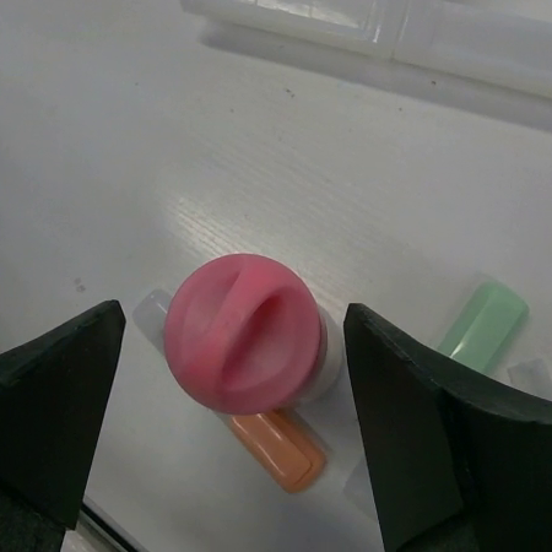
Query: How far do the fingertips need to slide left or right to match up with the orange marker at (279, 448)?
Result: 19 mm right.
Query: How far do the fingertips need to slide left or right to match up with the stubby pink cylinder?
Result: 5 mm right.
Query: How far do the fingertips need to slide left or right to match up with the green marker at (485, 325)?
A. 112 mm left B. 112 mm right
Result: B. 112 mm right
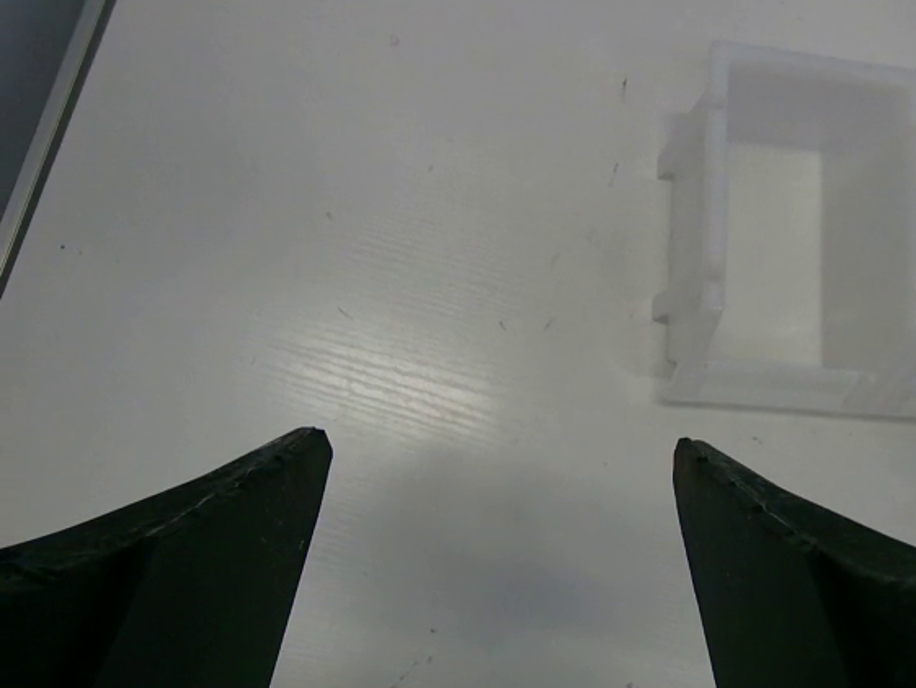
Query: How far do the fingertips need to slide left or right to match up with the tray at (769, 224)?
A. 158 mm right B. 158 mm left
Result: A. 158 mm right
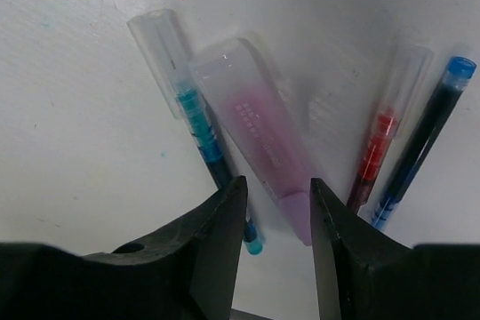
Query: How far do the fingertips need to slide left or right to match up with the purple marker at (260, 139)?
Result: 7 mm left.
